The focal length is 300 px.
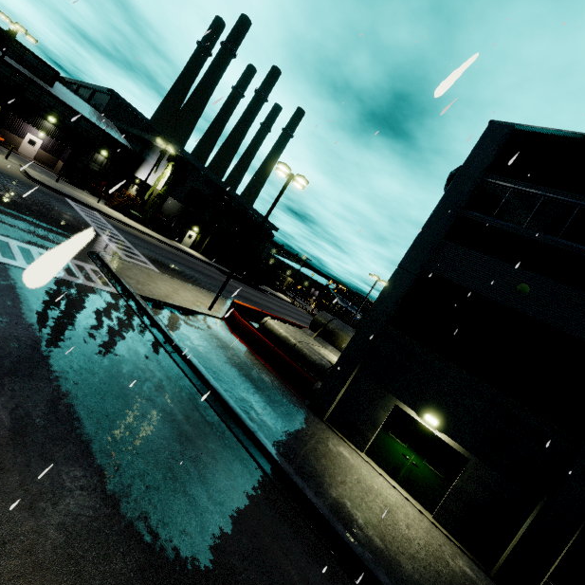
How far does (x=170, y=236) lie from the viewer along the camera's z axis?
41415mm

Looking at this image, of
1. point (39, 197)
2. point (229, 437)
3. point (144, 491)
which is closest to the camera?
point (144, 491)

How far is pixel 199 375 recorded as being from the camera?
1058 centimetres

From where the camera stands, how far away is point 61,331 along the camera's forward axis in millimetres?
8637

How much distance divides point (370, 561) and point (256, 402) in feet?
21.0

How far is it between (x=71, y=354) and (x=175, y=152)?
35146 millimetres

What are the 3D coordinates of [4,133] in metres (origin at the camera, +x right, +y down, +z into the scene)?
(-32.35, -17.82, 34.12)

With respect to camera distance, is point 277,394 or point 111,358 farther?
point 277,394

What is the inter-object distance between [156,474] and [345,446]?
8.38 metres

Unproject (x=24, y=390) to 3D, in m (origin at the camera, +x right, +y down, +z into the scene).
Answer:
(-5.42, 1.98, 6.12)

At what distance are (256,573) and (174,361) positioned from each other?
22.8ft

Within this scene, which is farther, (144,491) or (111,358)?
(111,358)

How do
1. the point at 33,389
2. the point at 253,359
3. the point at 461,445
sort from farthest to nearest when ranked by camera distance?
the point at 253,359
the point at 461,445
the point at 33,389

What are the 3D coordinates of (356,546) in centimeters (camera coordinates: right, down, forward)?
(150, 593, 705)

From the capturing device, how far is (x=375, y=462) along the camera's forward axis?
12289 millimetres

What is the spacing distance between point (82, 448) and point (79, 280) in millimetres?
9159

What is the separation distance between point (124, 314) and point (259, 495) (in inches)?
340

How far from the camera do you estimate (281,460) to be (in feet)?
27.8

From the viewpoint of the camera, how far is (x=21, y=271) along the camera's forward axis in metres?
10.5

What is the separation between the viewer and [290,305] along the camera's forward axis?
57993mm

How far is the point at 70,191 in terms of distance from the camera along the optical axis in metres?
30.1

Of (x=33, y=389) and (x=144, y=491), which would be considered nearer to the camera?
(x=144, y=491)

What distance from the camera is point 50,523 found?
4315 mm
